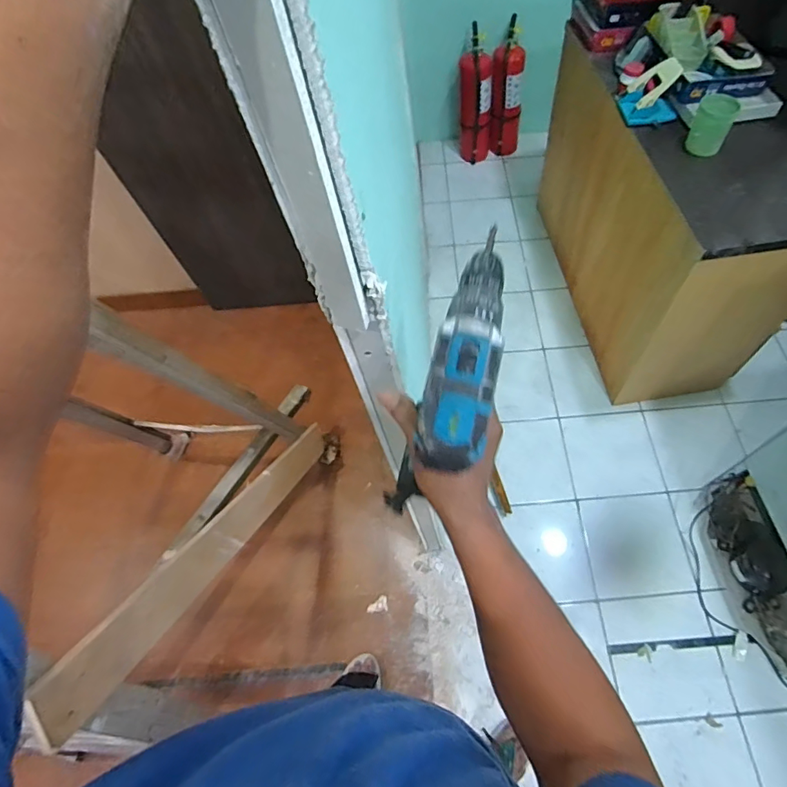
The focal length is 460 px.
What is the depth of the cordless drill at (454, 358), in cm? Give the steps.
Edge pixels: (494, 225), (401, 511)
Physical size ≈ 28.2 cm
Size in pixels = √((494 − 401)² + (511 − 225)²) = 301 px
Depth = focal length × physical size ÷ size in pixels = 460 × 28.2 ÷ 301 = 43.1 cm
